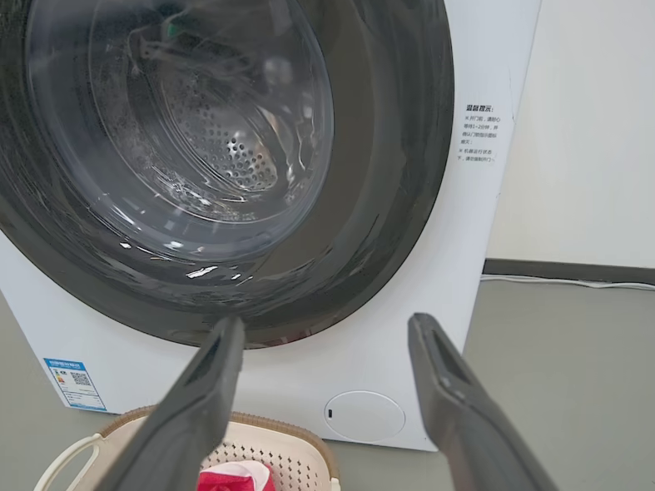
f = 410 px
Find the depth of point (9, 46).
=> 35.6 cm
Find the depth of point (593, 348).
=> 72.0 cm
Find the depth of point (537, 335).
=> 75.0 cm
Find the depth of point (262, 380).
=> 52.0 cm
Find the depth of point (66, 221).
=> 43.2 cm
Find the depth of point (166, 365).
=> 53.5 cm
